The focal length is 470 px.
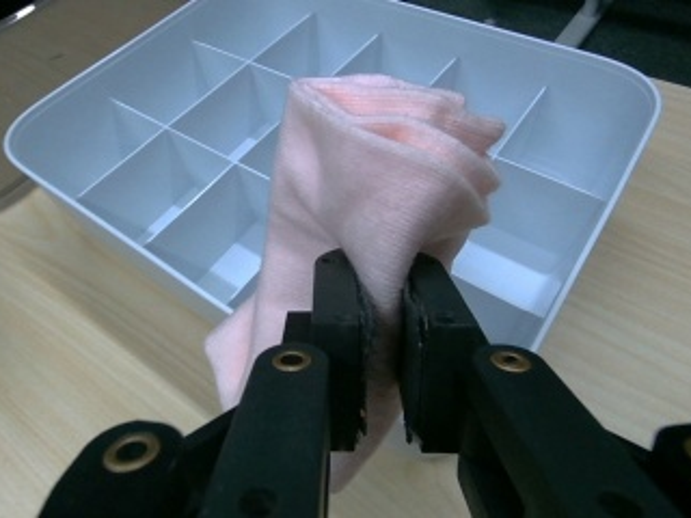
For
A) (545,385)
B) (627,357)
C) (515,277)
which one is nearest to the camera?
(545,385)

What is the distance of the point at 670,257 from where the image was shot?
287 millimetres

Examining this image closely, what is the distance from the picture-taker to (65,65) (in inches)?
17.12

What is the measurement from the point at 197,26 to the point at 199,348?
23.4 cm

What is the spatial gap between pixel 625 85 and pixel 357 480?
0.255 meters

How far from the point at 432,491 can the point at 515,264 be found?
0.460 feet

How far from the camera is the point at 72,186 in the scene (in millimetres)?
308

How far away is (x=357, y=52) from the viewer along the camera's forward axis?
0.327m

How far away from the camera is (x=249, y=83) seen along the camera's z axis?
33.1cm

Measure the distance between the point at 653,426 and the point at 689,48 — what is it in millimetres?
1405

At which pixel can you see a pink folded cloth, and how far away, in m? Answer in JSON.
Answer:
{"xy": [370, 184], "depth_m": 0.085}

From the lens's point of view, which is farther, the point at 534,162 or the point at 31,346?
the point at 534,162

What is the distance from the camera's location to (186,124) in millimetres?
302

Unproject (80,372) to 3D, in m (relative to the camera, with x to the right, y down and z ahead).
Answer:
(-0.154, 0.066, 0.267)

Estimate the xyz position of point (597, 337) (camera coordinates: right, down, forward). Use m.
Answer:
(0.139, 0.044, 0.262)

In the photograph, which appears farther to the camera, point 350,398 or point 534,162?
point 534,162

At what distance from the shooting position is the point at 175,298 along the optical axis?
288 millimetres

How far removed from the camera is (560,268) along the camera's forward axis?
262 mm
